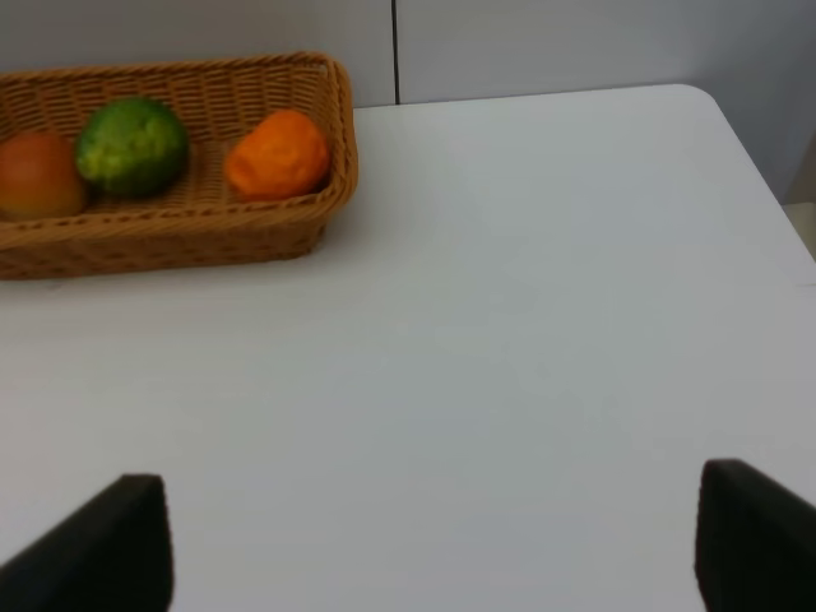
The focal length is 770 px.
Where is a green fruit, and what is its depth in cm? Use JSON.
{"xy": [131, 145], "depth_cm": 55.2}
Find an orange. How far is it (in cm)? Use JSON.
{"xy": [278, 162], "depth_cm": 51.4}
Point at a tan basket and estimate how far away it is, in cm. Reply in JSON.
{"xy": [196, 223], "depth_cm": 48.6}
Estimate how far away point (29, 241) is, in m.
0.481
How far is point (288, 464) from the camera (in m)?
0.438
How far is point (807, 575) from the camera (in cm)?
9.4
